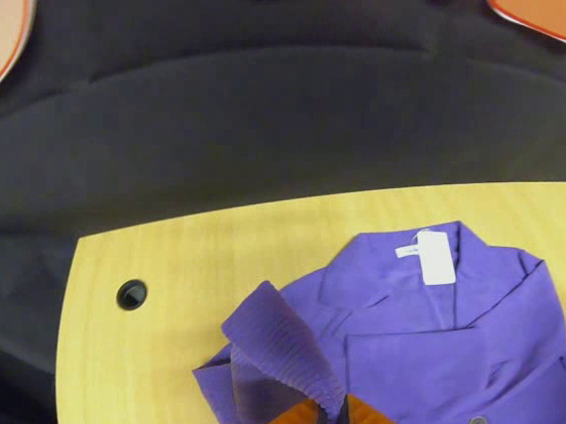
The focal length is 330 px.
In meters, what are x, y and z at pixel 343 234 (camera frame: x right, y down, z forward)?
(0.098, 0.040, 0.516)

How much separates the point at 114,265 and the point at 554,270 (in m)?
0.778

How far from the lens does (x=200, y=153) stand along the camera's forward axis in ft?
1.351

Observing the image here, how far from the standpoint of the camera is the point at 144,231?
0.541m

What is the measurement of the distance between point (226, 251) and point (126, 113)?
0.957 ft

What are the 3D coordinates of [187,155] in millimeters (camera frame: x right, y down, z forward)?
(-127, -88, 412)

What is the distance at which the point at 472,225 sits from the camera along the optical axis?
1.647 ft

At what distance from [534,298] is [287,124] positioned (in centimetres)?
46.3

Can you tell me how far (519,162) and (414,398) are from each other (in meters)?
0.496

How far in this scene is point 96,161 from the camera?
1.248 ft

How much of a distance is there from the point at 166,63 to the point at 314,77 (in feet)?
0.497

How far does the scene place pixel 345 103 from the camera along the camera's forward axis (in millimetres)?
355

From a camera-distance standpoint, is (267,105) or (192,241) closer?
(267,105)

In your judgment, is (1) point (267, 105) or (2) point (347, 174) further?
(2) point (347, 174)

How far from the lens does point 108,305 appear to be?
17.63 inches

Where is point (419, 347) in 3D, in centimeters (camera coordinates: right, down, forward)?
(17.4, 19.4, 35.0)

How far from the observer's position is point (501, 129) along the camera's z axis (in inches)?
15.39

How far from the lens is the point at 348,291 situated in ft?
1.429

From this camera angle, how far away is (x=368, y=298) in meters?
0.423

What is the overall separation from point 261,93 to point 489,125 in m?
0.320
